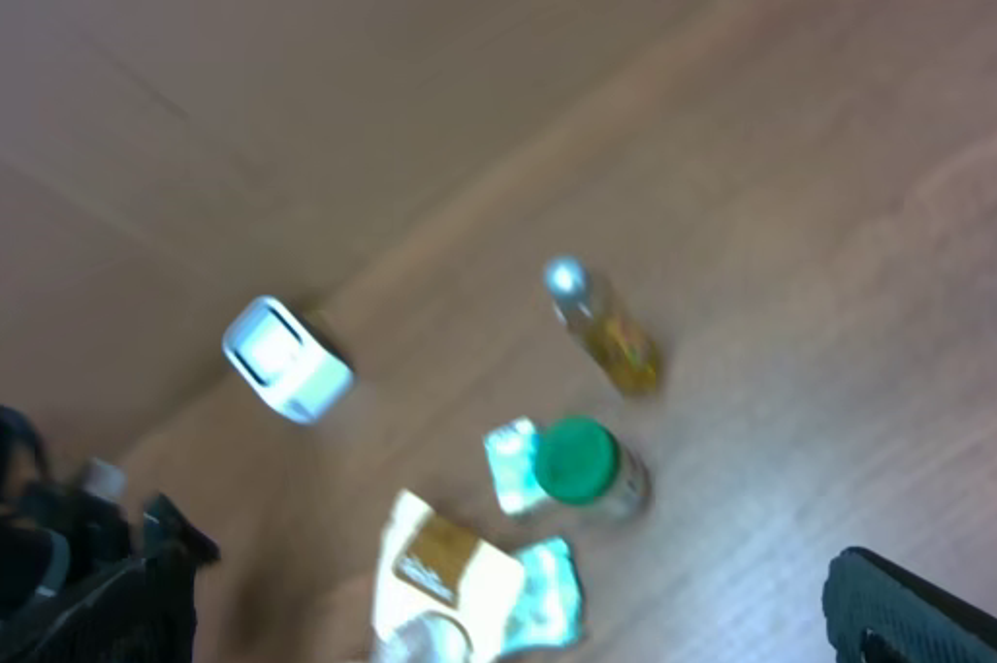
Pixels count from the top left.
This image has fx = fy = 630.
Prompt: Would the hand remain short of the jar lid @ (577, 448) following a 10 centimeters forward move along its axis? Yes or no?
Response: yes

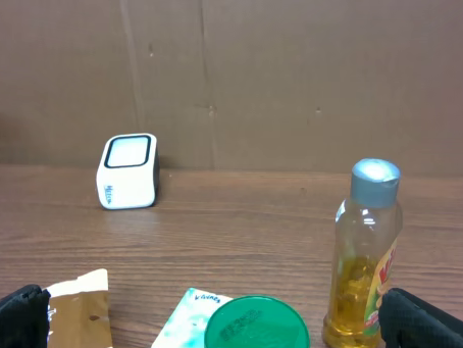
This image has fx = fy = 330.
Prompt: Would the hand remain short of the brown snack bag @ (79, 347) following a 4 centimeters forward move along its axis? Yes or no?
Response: yes

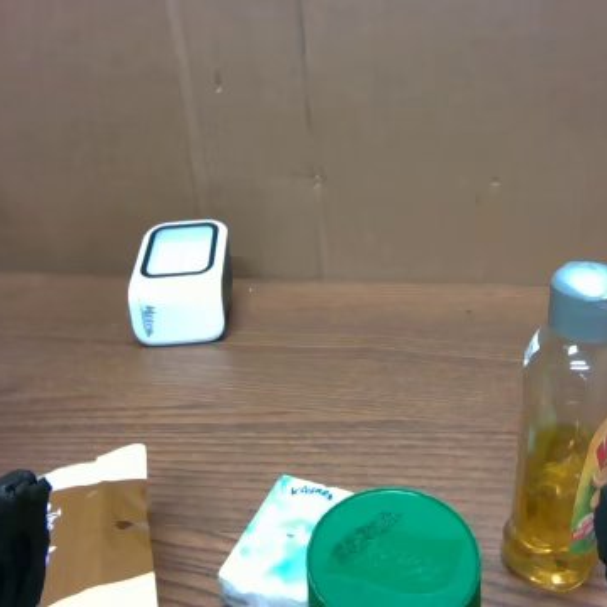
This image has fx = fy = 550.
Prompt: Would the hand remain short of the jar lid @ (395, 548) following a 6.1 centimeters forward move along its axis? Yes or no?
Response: yes

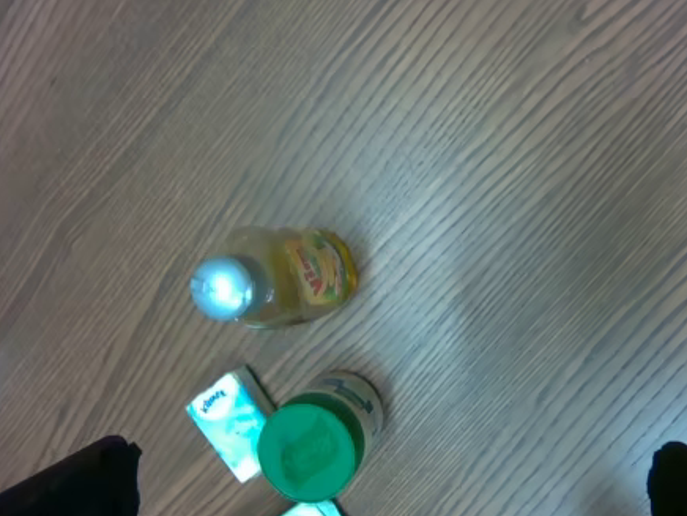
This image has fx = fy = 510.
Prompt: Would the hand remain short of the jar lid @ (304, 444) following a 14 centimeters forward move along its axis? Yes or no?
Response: yes

